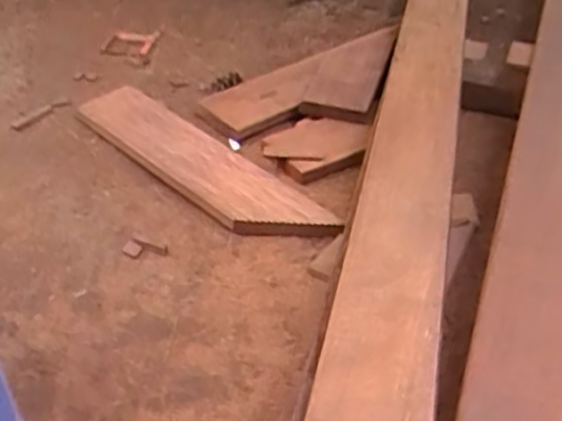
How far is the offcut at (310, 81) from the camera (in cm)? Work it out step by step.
Edge pixels: (198, 111), (397, 35)
True size: about 29.5 cm
Size in pixels = sqrt((397 - 198)^2 + (111 - 35)^2) = 213 px
Focal length: about 690 px
Depth = focal length * true size / size in pixels = 690 * 29.5 / 213 = 95.6 cm
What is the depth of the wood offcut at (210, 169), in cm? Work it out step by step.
Edge pixels: (91, 99), (310, 235)
True size: about 31.4 cm
Size in pixels = sqrt((310 - 91)^2 + (235 - 99)^2) = 258 px
Depth = focal length * true size / size in pixels = 690 * 31.4 / 258 = 84.0 cm
